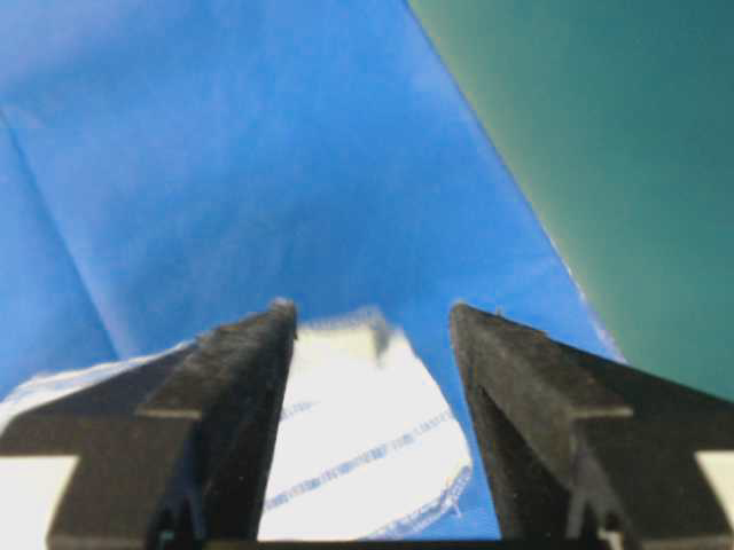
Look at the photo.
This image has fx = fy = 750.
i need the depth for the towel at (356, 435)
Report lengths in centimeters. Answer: 27.6 centimetres
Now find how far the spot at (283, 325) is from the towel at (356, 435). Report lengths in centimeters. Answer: 14.9 centimetres
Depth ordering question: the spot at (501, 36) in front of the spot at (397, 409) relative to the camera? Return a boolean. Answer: False
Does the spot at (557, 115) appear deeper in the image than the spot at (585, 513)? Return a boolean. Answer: True
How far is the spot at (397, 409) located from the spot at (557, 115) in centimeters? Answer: 15.1 centimetres
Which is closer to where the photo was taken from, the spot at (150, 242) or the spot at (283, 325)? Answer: The spot at (283, 325)
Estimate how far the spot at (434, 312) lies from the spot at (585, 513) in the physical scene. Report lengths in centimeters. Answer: 21.3 centimetres
